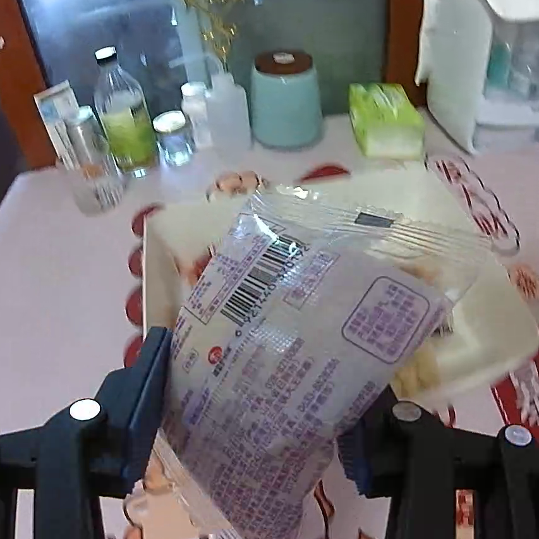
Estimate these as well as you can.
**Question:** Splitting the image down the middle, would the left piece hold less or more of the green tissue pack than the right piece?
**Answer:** less

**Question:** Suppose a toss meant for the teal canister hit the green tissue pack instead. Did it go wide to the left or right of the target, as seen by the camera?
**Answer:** right

